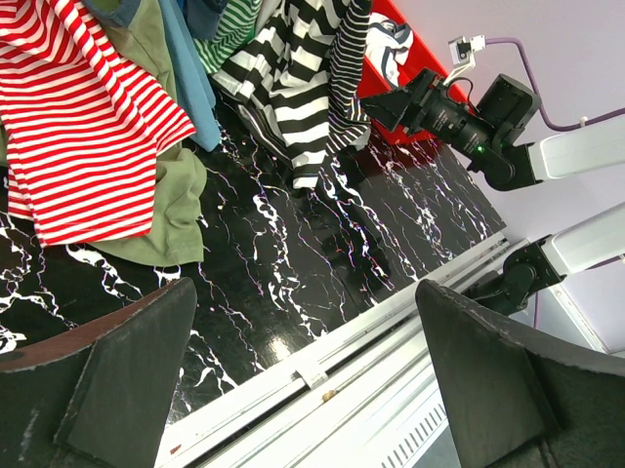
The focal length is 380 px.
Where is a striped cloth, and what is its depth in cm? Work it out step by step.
Position in the image: (90, 121)
Opposite edges: (97, 22), (97, 240)
Span in the image = 240 − 22 = 218 px
Actual span ≈ 18.5 cm
Distance from the camera = focal length × actual span / span in the image = 380 × 18.5 / 218 = 32.2 cm
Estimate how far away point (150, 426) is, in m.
0.105
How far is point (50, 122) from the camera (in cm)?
33.2
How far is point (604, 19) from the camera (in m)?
0.675
